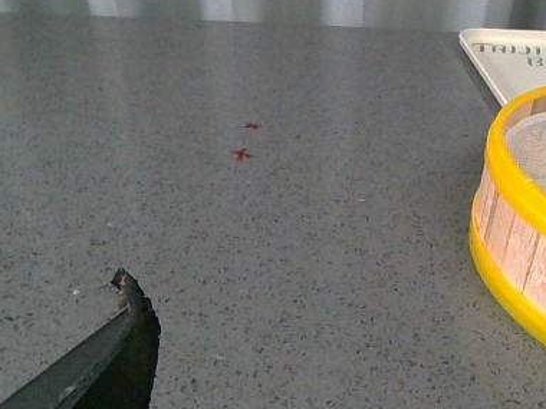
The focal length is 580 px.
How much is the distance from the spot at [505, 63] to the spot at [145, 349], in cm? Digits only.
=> 59.0
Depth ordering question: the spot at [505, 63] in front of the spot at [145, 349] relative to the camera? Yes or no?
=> no
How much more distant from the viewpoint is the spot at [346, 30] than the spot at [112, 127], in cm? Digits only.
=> 23.4
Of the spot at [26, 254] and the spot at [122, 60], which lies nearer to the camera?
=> spot at [26, 254]
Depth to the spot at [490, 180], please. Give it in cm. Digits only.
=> 28.1
